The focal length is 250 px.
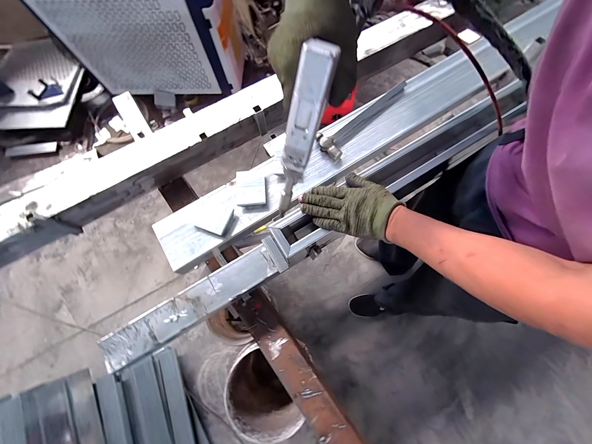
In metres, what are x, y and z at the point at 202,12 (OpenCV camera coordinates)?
(-0.423, -0.948, 1.125)

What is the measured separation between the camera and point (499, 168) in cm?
46.1

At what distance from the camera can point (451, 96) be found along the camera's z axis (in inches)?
30.05

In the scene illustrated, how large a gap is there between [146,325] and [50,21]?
58.08 inches

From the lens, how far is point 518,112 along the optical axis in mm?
587

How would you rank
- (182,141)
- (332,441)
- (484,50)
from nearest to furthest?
(332,441)
(182,141)
(484,50)

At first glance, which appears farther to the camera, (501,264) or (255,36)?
(255,36)

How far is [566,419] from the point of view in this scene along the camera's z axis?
1.118m

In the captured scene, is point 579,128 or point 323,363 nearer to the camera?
point 579,128

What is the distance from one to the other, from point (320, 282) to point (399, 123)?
0.861 meters

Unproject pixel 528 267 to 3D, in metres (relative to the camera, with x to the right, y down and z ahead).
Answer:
(0.258, 0.050, 0.276)

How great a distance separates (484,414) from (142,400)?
1632 mm

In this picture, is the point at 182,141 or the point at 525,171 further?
the point at 182,141

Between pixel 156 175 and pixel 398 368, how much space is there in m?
1.320

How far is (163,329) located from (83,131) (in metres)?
1.604

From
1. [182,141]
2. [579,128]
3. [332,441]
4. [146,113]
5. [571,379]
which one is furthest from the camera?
[146,113]

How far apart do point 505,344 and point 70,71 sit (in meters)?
2.727

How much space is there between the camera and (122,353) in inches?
21.34

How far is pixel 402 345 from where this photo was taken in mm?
1200

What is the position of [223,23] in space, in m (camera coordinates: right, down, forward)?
(-0.368, -1.003, 1.257)

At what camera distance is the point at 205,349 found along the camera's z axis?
1220 millimetres

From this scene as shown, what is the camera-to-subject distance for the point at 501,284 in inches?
11.42

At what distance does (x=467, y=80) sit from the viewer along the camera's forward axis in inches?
30.35
